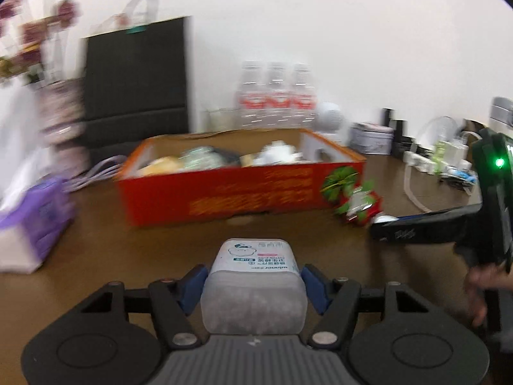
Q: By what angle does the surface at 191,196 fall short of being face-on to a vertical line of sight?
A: approximately 87°
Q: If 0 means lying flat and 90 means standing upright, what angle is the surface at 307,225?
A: approximately 0°
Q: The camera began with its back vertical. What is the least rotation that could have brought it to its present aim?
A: approximately 26°
